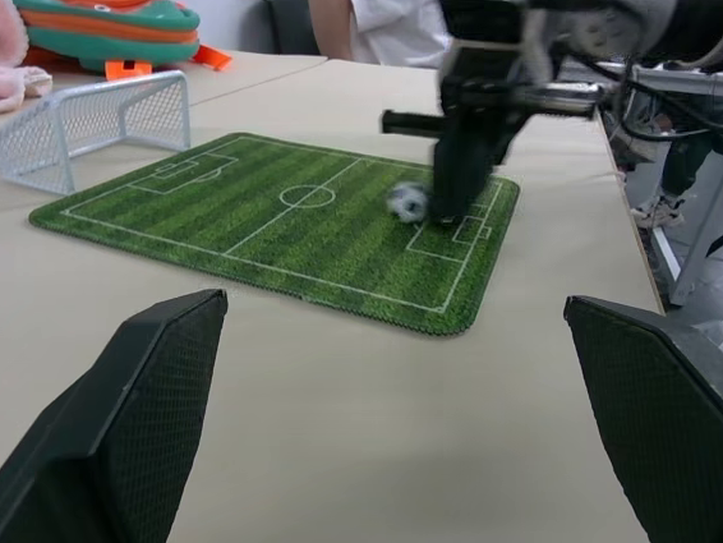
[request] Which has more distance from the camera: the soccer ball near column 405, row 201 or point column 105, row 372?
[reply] The soccer ball near column 405, row 201.
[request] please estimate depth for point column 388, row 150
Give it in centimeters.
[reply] Roughly 39.6 centimeters.
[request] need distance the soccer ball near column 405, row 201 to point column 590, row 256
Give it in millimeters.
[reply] Roughly 99 millimeters.
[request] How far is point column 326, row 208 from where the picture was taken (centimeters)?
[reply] Roughly 28.7 centimeters.
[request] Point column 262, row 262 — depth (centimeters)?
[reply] Roughly 23.0 centimeters.
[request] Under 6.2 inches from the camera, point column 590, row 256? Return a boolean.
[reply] False
